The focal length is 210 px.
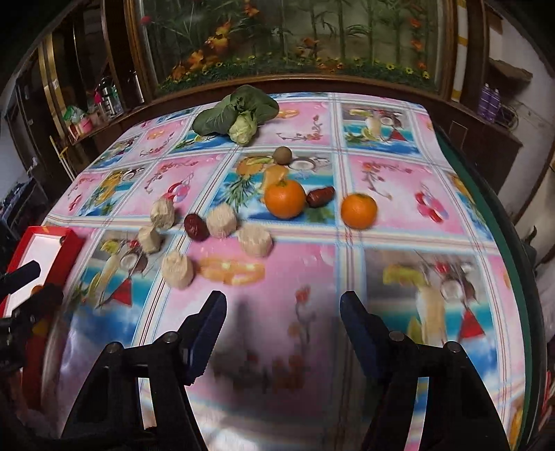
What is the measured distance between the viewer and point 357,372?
0.347 ft

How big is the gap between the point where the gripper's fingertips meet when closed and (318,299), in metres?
0.026

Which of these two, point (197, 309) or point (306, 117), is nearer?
point (197, 309)

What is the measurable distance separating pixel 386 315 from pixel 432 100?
121.0cm

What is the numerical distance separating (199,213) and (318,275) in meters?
0.131

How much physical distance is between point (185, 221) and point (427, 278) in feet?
0.692

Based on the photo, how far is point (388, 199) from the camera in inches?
7.79

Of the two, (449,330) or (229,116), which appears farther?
(229,116)

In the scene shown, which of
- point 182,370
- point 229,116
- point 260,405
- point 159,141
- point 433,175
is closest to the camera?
point 182,370

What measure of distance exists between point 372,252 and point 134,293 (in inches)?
8.01

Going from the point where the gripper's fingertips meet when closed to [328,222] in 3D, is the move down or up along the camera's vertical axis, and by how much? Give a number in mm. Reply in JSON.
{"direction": "up", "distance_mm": 50}

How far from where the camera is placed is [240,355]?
0.388 ft

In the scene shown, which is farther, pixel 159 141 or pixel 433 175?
pixel 159 141

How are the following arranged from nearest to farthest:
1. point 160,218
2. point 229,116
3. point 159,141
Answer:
point 160,218, point 229,116, point 159,141

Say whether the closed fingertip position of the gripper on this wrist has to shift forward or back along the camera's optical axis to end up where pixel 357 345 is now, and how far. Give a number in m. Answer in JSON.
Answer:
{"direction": "back", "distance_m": 0.046}

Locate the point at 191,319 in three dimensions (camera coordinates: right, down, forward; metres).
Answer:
(-0.041, 0.036, 0.085)

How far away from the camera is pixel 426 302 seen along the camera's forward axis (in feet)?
0.418

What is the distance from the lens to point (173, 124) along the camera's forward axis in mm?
379

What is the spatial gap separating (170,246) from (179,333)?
0.407ft

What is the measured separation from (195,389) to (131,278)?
0.382 ft

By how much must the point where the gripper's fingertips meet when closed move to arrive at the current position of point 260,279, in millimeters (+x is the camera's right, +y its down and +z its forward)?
(-17, -7, 23)

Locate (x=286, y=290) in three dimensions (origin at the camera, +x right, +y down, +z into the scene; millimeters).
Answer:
(3, 36, 146)

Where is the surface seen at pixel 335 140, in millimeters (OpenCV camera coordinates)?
(78, -143, 283)

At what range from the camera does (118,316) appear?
13.4 cm

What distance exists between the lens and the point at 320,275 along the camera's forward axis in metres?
0.151

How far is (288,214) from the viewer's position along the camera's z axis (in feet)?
0.588

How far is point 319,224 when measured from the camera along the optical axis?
0.181m
